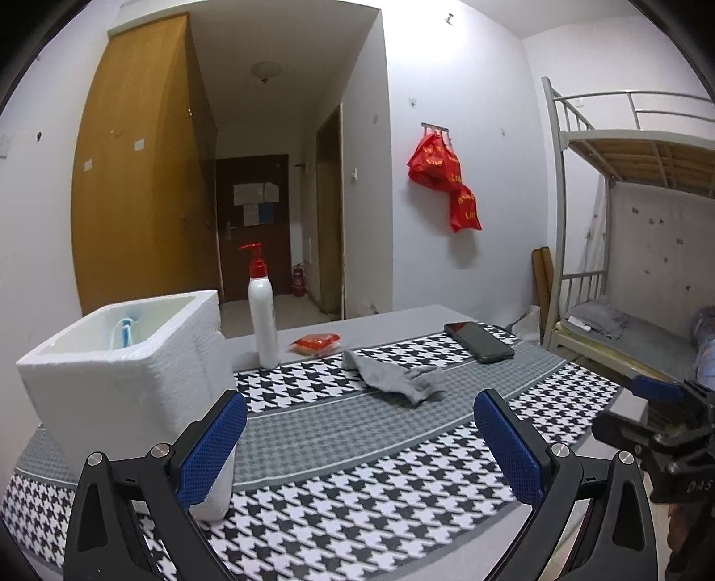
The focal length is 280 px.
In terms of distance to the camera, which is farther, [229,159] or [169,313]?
[229,159]

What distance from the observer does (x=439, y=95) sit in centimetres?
129.2

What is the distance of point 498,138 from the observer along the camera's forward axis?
5.034 ft

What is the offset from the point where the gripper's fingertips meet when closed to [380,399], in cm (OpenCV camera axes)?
(2.7, 8.3, 22.1)

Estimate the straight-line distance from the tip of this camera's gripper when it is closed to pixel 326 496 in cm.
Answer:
15.4

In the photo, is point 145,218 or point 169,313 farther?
point 145,218

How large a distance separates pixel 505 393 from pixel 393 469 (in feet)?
0.673

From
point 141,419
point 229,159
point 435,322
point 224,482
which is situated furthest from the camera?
point 229,159

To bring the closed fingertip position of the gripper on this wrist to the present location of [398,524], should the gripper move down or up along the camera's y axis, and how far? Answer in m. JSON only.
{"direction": "down", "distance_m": 0.140}

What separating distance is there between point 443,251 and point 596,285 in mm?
1284

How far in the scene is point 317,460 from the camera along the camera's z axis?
0.817ft

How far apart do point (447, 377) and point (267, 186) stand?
3840mm

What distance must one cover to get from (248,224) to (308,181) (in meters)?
1.069

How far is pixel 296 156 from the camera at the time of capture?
11.295 feet

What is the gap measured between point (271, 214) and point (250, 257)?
670 millimetres

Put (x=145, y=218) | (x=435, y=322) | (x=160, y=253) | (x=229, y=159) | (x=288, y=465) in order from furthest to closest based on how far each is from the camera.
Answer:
(x=229, y=159) → (x=160, y=253) → (x=145, y=218) → (x=435, y=322) → (x=288, y=465)

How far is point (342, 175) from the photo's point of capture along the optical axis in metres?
2.042

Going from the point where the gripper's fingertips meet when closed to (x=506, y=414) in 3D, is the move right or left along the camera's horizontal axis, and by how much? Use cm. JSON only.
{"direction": "right", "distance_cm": 5.3}

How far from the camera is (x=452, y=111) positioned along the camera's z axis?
1352 mm

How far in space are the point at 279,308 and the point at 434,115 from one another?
273.2 centimetres

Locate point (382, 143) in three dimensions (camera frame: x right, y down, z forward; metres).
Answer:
(0.132, -0.969, 1.383)

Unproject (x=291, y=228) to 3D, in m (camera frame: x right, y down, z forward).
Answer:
(-0.980, -1.180, 3.744)

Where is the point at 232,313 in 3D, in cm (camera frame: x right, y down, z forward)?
(-157.4, 3.7, 315.3)

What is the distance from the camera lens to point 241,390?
0.366m

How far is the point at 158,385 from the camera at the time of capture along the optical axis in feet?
0.402

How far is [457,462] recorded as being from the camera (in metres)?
0.235

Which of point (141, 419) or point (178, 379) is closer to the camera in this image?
point (141, 419)
